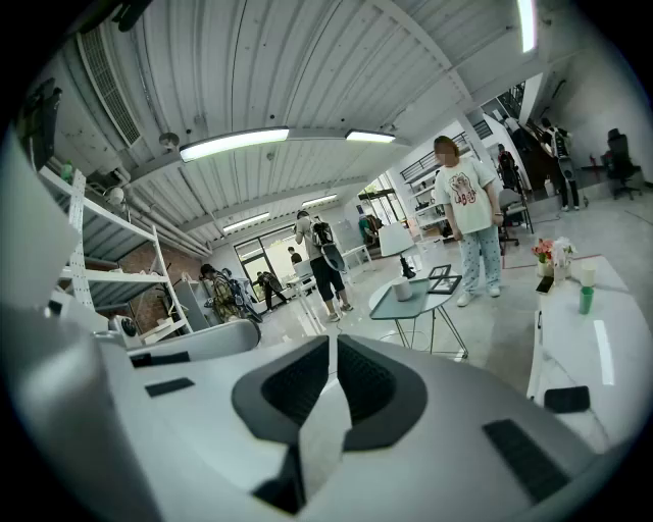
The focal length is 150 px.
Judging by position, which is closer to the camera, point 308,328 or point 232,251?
point 308,328

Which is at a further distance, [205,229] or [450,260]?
[205,229]

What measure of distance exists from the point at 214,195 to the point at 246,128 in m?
1.55

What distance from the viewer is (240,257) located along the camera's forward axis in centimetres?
433.2

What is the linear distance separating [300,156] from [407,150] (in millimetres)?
2969

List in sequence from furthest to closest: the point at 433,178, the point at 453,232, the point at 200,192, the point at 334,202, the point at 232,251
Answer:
1. the point at 334,202
2. the point at 232,251
3. the point at 433,178
4. the point at 200,192
5. the point at 453,232

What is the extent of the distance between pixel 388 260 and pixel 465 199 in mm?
3657

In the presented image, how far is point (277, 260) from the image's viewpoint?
14.946 feet

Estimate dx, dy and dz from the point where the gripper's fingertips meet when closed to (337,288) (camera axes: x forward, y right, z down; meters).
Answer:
(2.334, 0.102, 0.398)

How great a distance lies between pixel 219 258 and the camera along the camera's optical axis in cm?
419.7

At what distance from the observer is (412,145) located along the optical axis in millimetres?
3252

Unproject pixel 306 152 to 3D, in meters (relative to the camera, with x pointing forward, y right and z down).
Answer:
(2.530, -0.461, -2.014)

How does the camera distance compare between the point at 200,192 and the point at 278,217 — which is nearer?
the point at 200,192

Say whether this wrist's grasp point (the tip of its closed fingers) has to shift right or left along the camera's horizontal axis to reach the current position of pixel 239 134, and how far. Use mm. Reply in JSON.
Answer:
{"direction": "left", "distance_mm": 946}

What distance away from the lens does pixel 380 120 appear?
88.13 inches

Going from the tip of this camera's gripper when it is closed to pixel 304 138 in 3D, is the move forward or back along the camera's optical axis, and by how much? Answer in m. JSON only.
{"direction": "forward", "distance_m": 1.770}

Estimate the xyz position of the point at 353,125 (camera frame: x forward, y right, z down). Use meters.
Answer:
(2.216, 0.394, -2.379)

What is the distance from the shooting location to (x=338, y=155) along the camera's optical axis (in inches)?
119.56

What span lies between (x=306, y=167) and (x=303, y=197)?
1268mm

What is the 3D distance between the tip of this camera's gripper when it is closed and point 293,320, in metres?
3.28

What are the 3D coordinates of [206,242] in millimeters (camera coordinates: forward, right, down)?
(3990, -3842, -548)

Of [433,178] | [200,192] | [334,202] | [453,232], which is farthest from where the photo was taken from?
[334,202]

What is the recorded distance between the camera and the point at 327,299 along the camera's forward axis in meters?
2.33

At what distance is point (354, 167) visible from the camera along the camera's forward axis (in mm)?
3891

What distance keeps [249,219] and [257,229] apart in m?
1.14

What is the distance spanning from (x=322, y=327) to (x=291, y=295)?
2.50 meters

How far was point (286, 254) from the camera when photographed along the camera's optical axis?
4632mm
